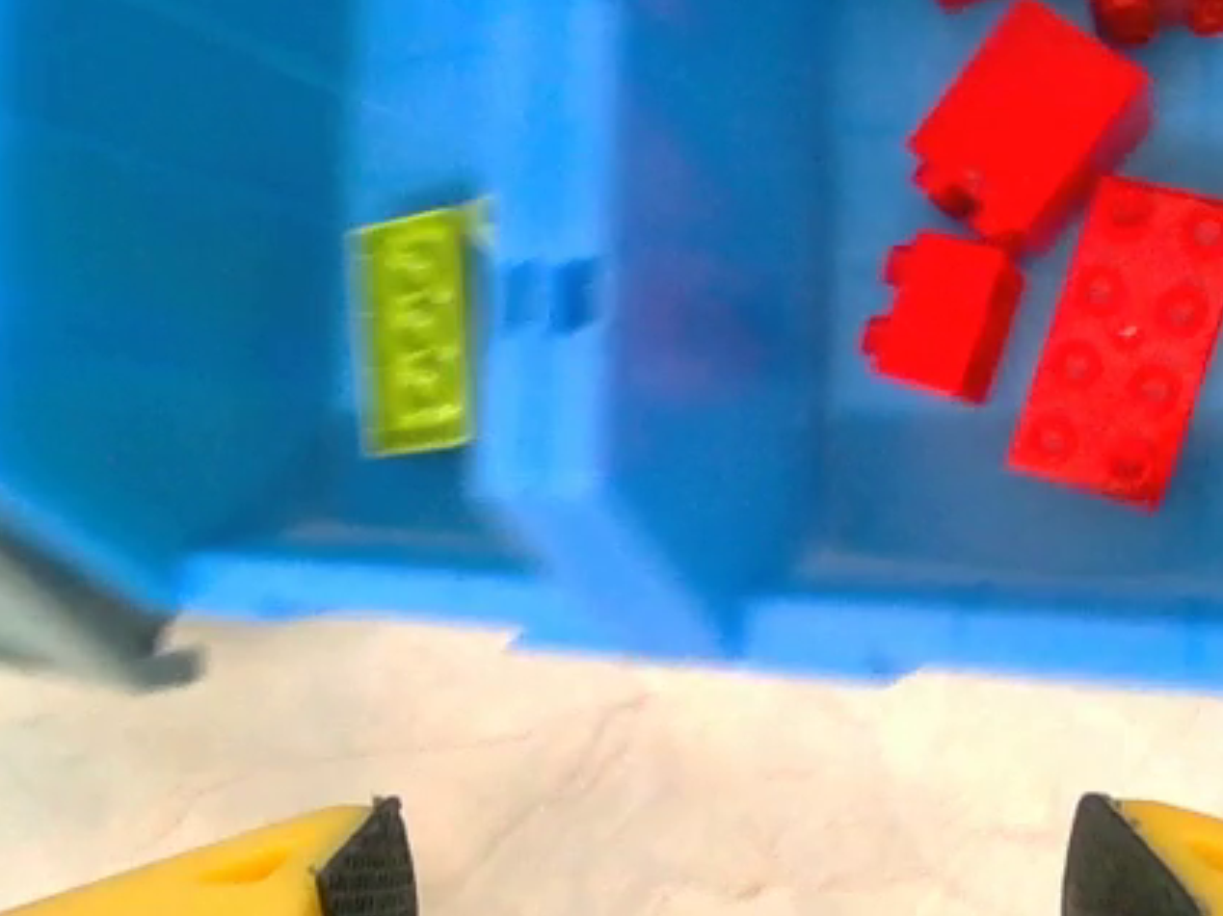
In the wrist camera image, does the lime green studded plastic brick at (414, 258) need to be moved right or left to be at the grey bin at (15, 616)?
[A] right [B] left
B
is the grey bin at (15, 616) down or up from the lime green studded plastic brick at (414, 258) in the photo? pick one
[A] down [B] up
A
